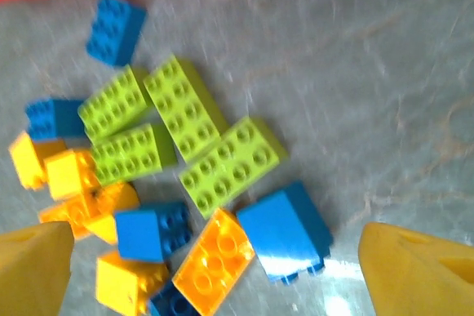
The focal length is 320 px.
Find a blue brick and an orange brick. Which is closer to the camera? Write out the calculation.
Blue brick: at (285, 230), depth ≈ 16.0 cm
Orange brick: at (214, 259), depth ≈ 19.4 cm
Depths: 16.0 < 19.4
Closer to the camera: blue brick
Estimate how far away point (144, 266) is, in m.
0.22
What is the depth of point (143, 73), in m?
0.24
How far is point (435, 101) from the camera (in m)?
0.15
